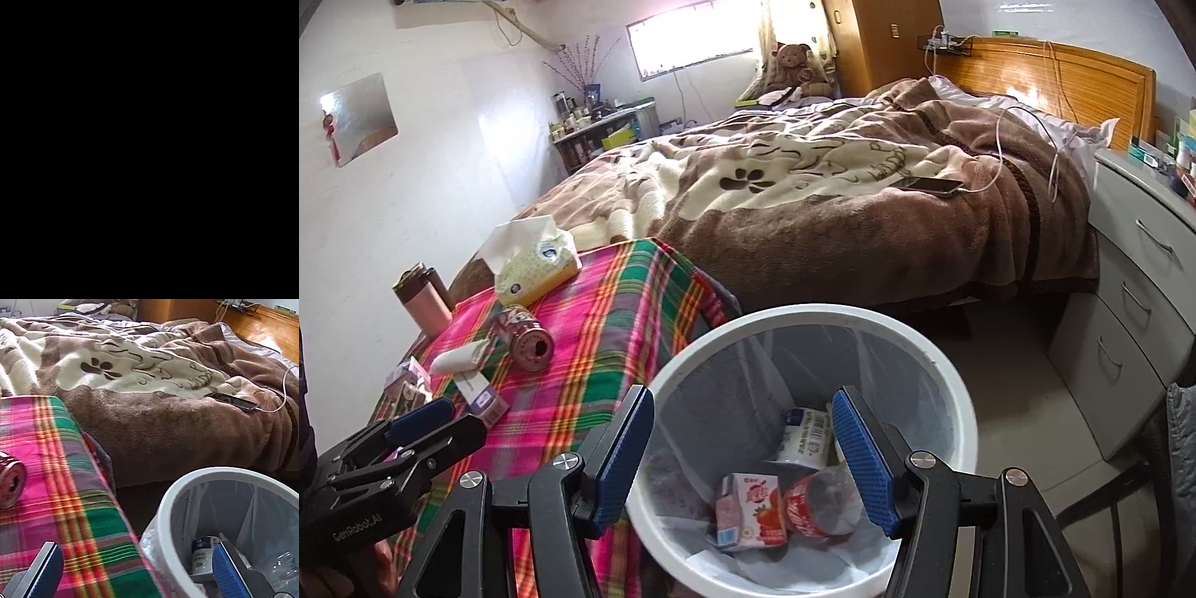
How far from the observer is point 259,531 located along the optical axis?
37.4 centimetres

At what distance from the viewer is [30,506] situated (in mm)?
239

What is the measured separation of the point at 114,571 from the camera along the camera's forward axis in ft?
0.668

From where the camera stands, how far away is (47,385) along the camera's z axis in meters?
0.604

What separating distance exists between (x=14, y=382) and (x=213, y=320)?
1856mm

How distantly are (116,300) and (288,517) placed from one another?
245.5cm

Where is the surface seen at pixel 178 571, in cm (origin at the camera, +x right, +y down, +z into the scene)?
(2.6, 10.3, 21.2)

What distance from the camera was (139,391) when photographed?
2.380 ft

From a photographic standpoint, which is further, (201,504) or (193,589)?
(201,504)

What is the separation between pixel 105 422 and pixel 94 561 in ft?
1.294

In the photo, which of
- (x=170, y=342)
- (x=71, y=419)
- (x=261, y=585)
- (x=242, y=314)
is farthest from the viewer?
(x=242, y=314)

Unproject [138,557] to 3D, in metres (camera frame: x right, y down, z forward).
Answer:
(-0.010, 0.094, 0.221)

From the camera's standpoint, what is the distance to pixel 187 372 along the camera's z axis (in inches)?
34.82

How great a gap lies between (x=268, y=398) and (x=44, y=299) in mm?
2325

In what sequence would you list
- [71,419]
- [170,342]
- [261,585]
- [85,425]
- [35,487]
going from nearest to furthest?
[261,585]
[35,487]
[71,419]
[85,425]
[170,342]

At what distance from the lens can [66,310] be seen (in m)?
2.030

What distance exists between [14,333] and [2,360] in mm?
461

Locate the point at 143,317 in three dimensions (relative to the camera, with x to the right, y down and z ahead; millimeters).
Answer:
(-50, -1252, 2378)

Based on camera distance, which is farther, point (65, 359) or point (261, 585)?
point (65, 359)

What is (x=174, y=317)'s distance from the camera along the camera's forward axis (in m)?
1.904

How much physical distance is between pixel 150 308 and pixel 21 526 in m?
2.398

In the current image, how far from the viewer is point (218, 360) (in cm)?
120.7
